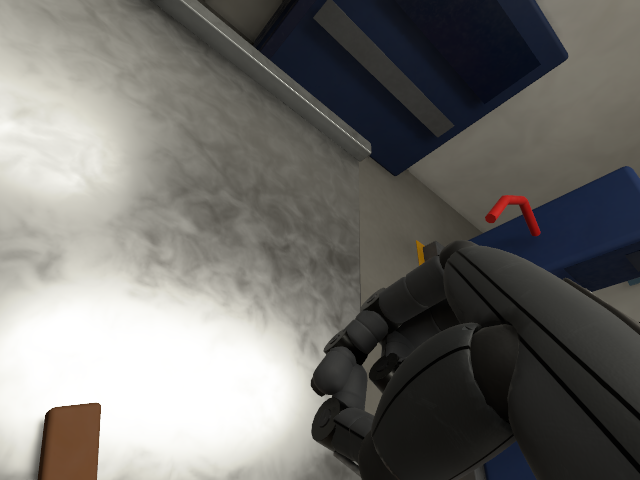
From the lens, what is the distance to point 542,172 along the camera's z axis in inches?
142.04

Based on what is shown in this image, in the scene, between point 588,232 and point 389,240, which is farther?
point 389,240

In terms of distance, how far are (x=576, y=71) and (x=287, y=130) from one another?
292.0 centimetres

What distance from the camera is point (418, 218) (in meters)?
3.363

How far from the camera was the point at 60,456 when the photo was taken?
0.379m

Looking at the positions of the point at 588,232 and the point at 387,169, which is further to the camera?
the point at 387,169

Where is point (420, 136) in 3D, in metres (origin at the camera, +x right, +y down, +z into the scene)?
(0.818, -0.842, 3.024)

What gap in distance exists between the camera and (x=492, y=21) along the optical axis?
2267 mm

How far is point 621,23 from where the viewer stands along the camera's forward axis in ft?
8.341

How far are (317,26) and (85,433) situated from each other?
256.4cm

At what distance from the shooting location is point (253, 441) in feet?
1.796

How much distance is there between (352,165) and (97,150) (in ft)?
2.300

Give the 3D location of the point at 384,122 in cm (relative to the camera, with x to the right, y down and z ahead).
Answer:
(51.0, -92.9, 293.9)

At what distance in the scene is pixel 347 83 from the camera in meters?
2.698

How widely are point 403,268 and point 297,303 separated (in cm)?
218.3

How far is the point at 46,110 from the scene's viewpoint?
55.7cm

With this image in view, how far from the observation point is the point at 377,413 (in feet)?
0.293

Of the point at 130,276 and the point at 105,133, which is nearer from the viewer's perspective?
the point at 130,276

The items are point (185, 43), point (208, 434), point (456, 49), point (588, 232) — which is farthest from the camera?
point (456, 49)

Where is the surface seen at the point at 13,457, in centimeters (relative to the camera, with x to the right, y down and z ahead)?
(-31.0, 22.0, 37.6)

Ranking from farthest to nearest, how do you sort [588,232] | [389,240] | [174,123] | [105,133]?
[389,240]
[588,232]
[174,123]
[105,133]

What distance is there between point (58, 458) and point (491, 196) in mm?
4138

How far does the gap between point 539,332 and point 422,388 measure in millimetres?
25
